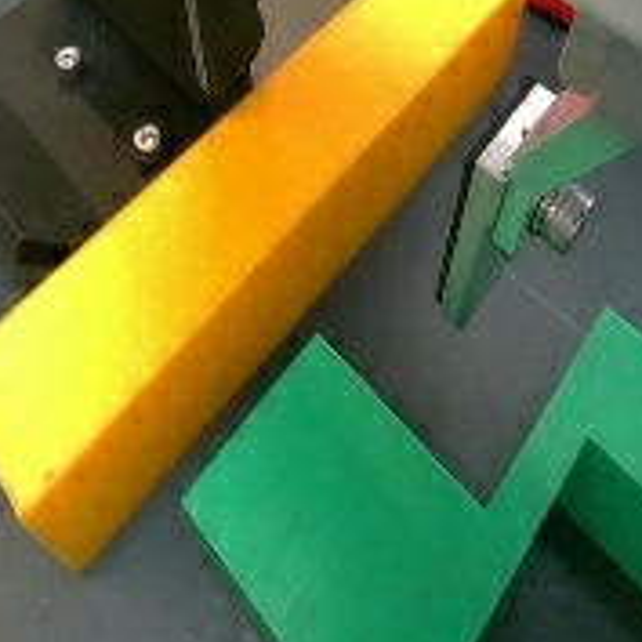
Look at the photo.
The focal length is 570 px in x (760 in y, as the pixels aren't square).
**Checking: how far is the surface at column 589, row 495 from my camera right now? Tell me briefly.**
14.4 cm, roughly.

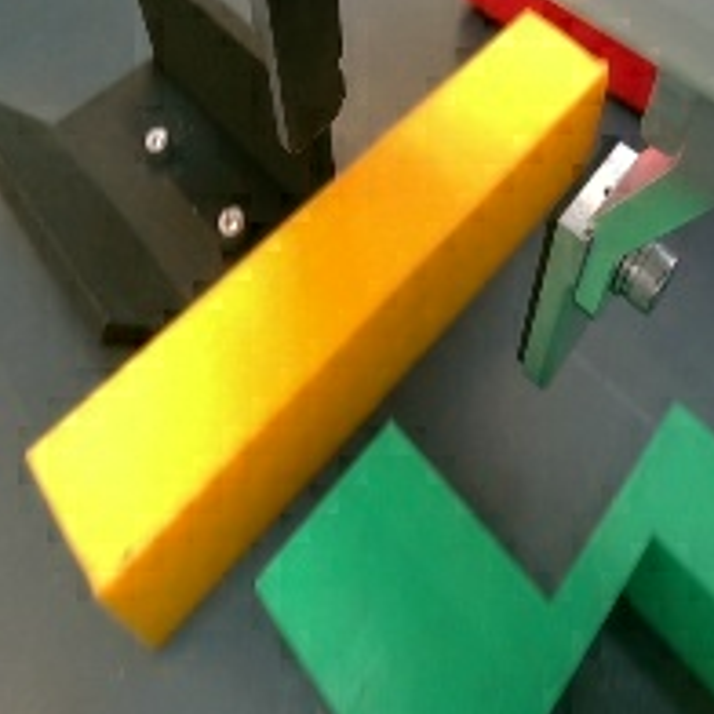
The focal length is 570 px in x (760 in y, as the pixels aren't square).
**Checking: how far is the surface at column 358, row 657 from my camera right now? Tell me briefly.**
12.4 cm, roughly.

